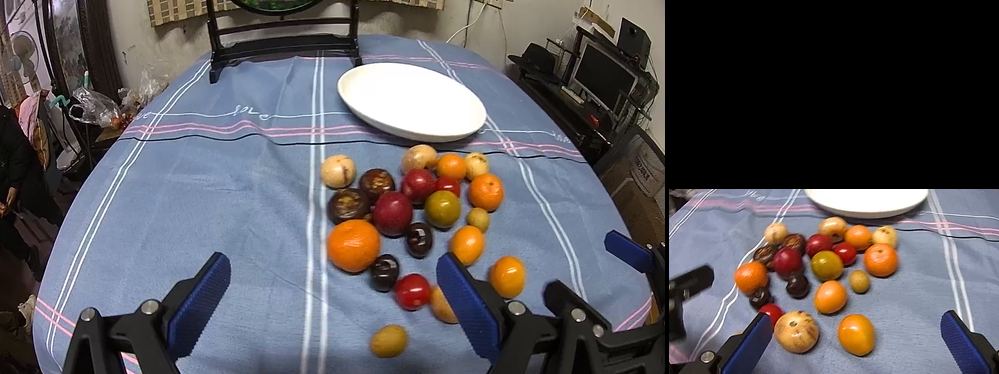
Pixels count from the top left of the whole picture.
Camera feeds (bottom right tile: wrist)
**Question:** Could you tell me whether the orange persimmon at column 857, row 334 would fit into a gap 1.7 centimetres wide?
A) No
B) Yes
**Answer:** A

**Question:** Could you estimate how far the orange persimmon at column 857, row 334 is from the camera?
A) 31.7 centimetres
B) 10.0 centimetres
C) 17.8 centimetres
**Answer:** C

